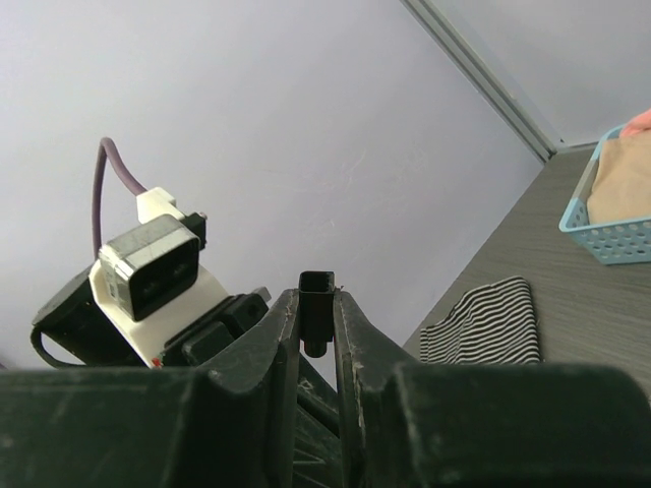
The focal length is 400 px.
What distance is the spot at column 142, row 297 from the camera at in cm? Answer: 21.2
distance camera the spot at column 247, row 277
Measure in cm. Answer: 76.2
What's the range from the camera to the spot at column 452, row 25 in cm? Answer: 78.3
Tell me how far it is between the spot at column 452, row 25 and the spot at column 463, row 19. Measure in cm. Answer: 2.7
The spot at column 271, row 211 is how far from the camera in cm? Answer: 76.1
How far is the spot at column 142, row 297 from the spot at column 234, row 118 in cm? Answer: 58.5
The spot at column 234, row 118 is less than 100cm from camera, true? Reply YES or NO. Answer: YES
